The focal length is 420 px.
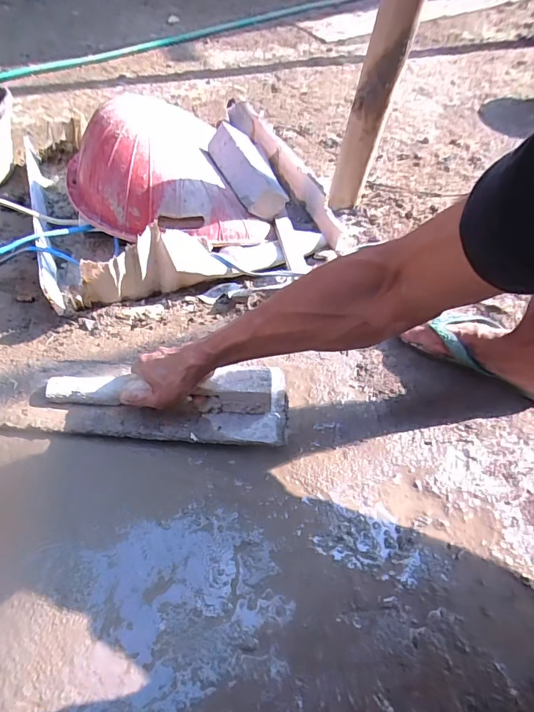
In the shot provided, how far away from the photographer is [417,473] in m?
0.583

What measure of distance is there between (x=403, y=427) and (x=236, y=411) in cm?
24.3

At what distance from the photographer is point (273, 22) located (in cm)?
175.6

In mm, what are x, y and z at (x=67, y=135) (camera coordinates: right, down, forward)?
(-483, -521, 1002)

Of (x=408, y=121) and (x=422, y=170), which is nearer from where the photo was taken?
(x=422, y=170)

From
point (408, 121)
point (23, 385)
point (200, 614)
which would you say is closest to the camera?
point (200, 614)

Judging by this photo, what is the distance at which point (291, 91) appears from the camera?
133.9cm

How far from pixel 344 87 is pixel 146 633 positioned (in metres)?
1.469

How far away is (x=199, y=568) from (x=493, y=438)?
441 mm

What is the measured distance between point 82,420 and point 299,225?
587mm

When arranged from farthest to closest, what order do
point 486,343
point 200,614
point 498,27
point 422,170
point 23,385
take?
1. point 498,27
2. point 422,170
3. point 486,343
4. point 23,385
5. point 200,614

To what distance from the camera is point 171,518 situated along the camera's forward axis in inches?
19.44

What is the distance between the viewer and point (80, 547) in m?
0.459

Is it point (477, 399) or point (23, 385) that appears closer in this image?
point (23, 385)

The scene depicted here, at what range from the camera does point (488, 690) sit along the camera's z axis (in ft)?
1.434

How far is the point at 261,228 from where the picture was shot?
85.2 cm

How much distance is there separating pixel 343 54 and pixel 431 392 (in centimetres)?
135.6

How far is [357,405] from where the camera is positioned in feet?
2.099

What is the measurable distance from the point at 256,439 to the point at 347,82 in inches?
49.44

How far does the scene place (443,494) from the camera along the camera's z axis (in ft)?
1.861

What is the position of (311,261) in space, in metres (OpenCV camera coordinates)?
(0.078, -0.177, 0.857)

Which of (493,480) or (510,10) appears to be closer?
(493,480)

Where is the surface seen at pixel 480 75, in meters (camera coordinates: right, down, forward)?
(0.614, -0.823, 1.445)
